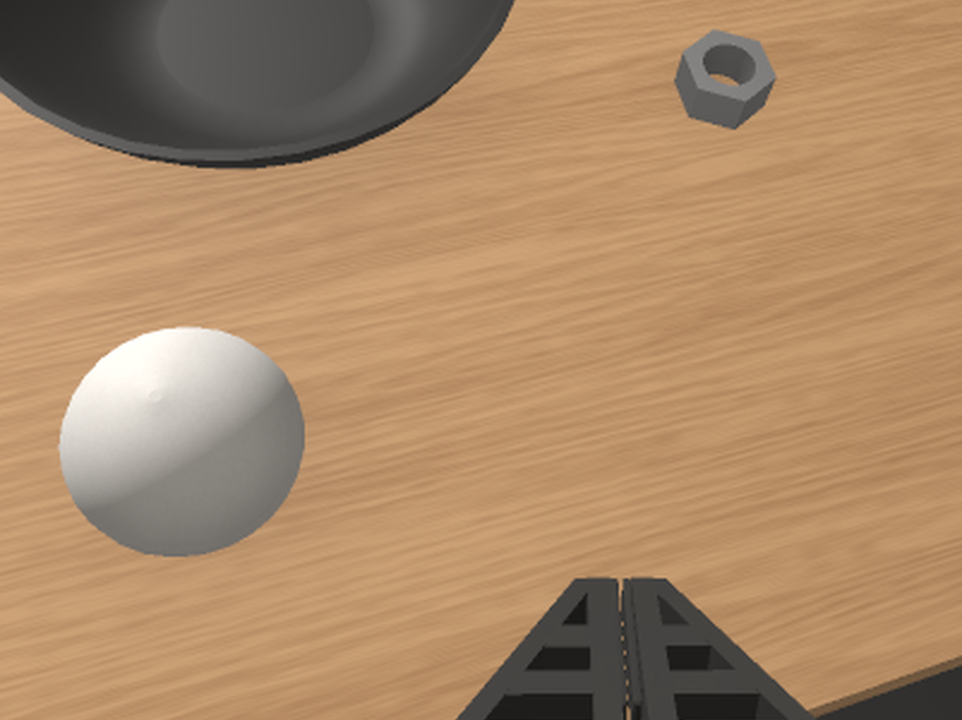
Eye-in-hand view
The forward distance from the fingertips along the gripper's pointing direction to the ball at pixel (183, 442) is 0.051 metres.
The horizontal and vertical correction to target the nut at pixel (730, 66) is 0.048 metres right and 0.012 metres up.
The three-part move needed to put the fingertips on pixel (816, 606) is 0.054 metres right, 0.076 metres down and 0.064 metres forward.
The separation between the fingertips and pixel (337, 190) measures 0.172 metres.
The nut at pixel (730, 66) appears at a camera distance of 0.297 metres.
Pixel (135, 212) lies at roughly 0.258 metres from the camera.
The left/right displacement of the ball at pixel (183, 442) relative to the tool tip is 0.080 metres left.
